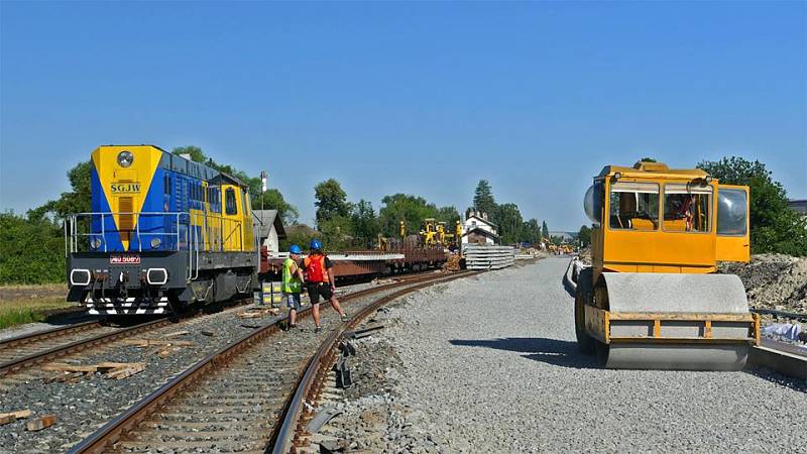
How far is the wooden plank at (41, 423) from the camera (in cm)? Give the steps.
Edge pixels: (26, 428), (56, 417)
True span ≈ 29.1 cm
Span in the image = √((56 - 26)² + (428 - 417)²) = 32 px
Focal length ≈ 790 px
Distance from the camera = focal length × true span / span in the image = 790 × 29.1 / 32 = 718.4 cm
